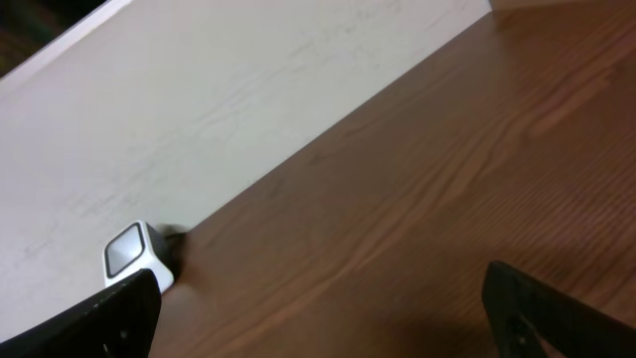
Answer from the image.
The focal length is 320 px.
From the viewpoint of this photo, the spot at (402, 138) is 45 cm away.
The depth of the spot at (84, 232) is 58 cm.
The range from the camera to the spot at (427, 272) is 27 cm.
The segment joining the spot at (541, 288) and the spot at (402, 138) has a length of 39 cm.
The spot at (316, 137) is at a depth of 62 cm.
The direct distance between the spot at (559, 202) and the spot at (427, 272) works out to 12 cm.
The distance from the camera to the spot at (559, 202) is 25 cm.
